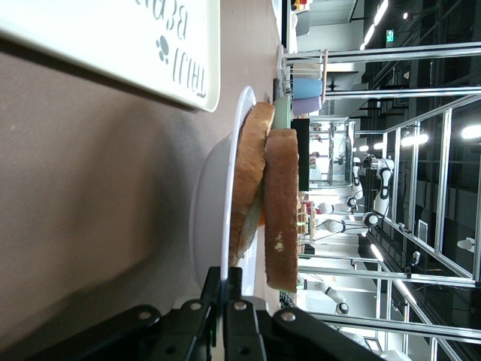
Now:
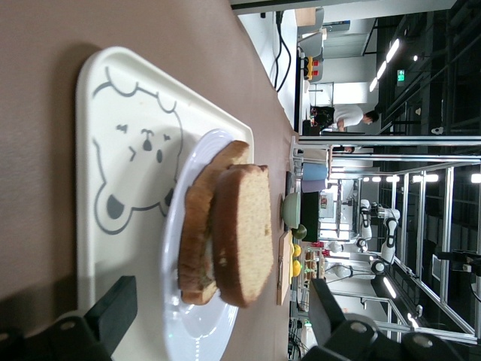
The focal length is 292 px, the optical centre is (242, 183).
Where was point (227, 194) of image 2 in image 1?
moved
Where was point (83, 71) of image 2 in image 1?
out of view
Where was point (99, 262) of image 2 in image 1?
out of view
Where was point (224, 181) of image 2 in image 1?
moved
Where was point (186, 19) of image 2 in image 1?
out of view
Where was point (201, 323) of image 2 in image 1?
out of view
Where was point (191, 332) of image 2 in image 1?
out of view
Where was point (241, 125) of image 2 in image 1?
out of view
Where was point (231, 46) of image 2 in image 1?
out of view
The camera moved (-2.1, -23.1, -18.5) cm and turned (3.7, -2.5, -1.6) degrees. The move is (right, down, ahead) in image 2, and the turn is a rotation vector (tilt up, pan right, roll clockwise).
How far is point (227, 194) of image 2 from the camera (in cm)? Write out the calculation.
Same point in image 1: it moved, so can't triangulate
Depth by eye ≈ 20.2 cm
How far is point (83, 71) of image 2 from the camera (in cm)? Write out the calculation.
Same point in image 1: out of view, so can't triangulate
Depth by eye ≈ 15.0 cm
